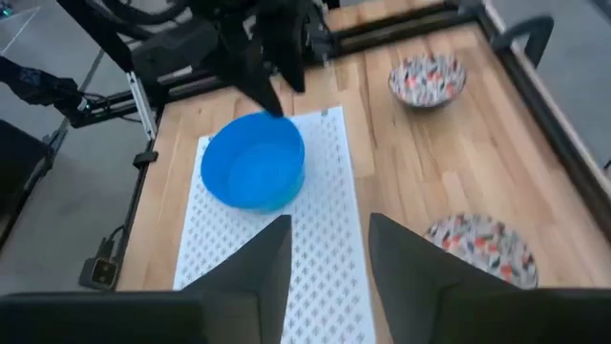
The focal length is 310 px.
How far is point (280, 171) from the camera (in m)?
0.368
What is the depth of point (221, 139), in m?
0.374
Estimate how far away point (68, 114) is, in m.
0.791
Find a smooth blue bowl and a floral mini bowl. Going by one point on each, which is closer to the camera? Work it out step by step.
Smooth blue bowl: pixel (255, 151), depth ≈ 39.7 cm
Floral mini bowl: pixel (427, 79), depth ≈ 55.4 cm
Comparison: 39.7 < 55.4
Closer to the camera: smooth blue bowl
